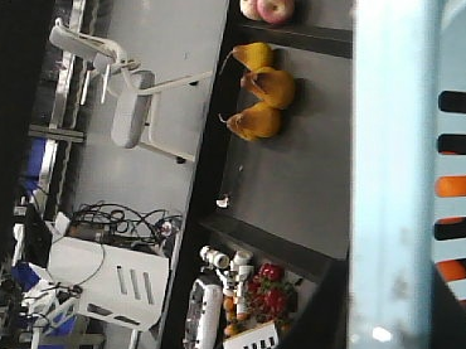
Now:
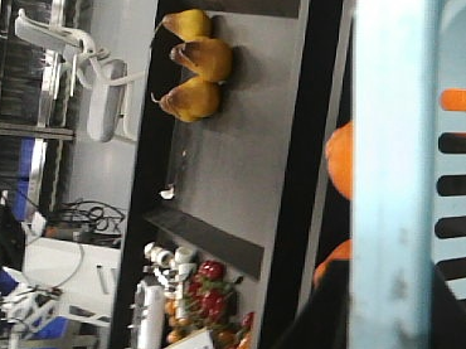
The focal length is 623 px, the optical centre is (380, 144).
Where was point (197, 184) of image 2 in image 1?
[253, 196]
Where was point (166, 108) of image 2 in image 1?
[233, 128]
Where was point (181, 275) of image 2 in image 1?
[242, 275]
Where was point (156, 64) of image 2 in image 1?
[220, 87]
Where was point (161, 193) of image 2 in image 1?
[217, 202]
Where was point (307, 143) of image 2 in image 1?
hidden
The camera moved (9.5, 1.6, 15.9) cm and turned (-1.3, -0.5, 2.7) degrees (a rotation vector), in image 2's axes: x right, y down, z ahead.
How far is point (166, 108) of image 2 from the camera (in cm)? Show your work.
Match in image 1: (233, 128)
Lens distortion: small
Without the rotation = (233, 128) rotated by (1.3, 0.5, -2.7) degrees = (238, 121)
Parallax in x = 238 − 166 = 72 px
Pixels from centre = 238 − 380 = -142 px
Depth = (focal length × move right − pixels from centre × move ahead) ÷ parallax = (623 × 9.5 − (-142) × 15.9) ÷ 72 = (5918.5 − (-2257.8)) ÷ 72 = 8176.3 ÷ 72 = 113.6 cm
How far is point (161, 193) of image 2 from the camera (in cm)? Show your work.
Match in image 1: (217, 202)
Lens distortion: small
Without the rotation = (217, 202) rotated by (1.3, 0.5, -2.7) degrees = (226, 195)
Parallax in x = 226 − 161 = 65 px
Pixels from centre = 226 − 380 = -154 px
Depth = (focal length × move right − pixels from centre × move ahead) ÷ parallax = (623 × 9.5 − (-154) × 15.9) ÷ 65 = (5918.5 − (-2448.6)) ÷ 65 = 8367.1 ÷ 65 = 128.7 cm
